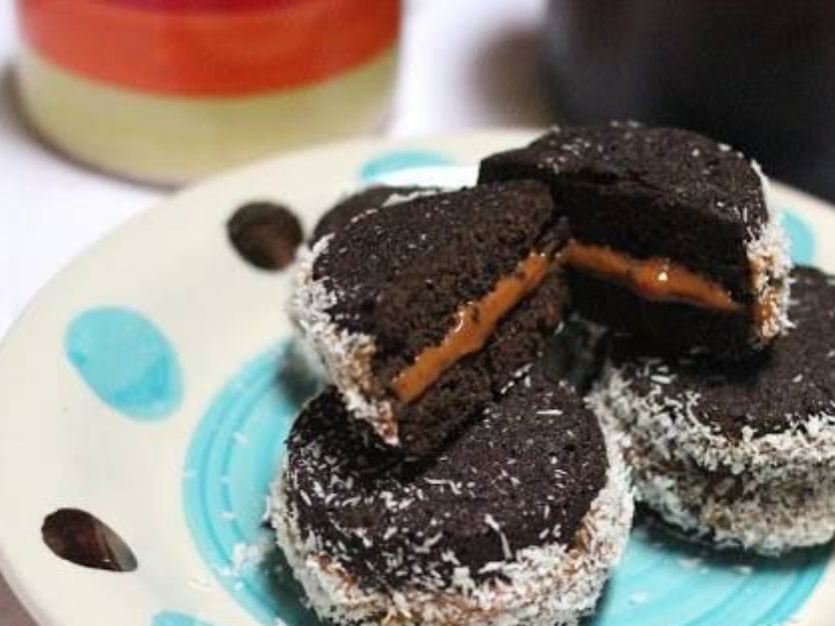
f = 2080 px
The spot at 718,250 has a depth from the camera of thirty-nine centimetres.
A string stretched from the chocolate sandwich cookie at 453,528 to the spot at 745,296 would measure eight centimetres.
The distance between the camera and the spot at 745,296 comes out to thirty-eight centimetres.
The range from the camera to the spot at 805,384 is thirty-eight centimetres.
